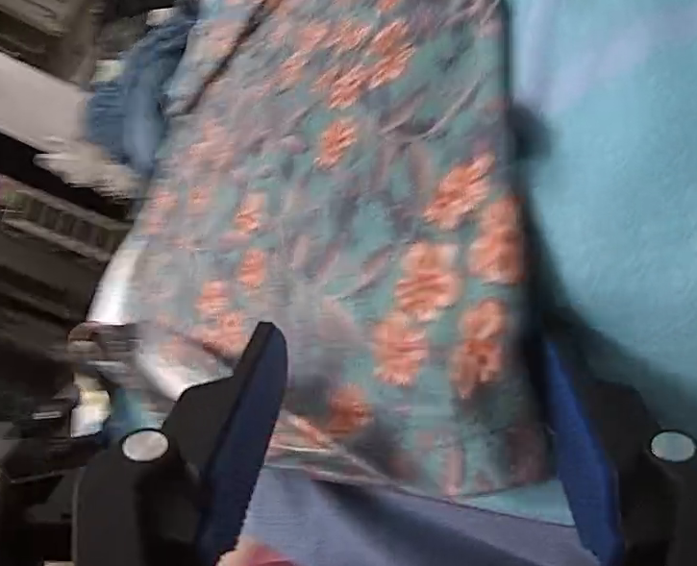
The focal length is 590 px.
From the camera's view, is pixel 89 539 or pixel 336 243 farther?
pixel 336 243

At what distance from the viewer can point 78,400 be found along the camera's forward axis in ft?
1.321

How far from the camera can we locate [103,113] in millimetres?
1515

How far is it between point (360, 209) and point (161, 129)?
1.175 meters

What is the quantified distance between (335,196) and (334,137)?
0.090 feet

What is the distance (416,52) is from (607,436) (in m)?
0.147

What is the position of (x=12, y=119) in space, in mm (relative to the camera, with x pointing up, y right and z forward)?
(963, -2233, 3318)

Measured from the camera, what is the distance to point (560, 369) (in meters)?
0.103

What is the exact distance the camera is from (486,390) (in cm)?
12.2

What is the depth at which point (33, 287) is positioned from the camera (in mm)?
4501

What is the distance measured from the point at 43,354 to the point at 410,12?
5734 millimetres

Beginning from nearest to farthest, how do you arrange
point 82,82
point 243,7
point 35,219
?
1. point 243,7
2. point 82,82
3. point 35,219

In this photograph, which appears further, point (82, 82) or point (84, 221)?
point (84, 221)

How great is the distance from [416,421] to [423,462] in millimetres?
10

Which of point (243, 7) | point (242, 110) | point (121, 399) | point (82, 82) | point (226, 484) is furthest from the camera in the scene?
point (82, 82)

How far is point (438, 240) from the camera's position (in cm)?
14.9

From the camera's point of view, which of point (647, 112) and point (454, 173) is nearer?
point (647, 112)

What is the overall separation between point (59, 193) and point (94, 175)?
39.74 inches

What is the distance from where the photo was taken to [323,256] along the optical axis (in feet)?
0.663

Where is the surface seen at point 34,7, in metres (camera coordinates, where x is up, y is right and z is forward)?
(1.906, -2.393, 3.579)

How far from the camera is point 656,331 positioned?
9.8cm

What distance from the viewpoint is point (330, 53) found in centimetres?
25.6

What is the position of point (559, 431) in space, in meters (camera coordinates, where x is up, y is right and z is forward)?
(-0.029, 0.038, 0.102)
